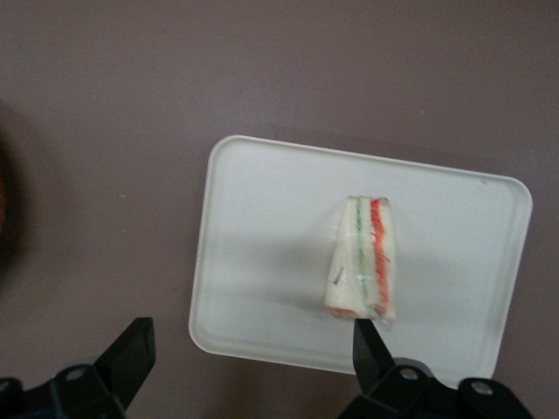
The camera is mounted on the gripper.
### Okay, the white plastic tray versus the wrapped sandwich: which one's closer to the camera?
wrapped sandwich

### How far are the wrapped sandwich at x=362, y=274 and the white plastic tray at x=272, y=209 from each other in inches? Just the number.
5.2

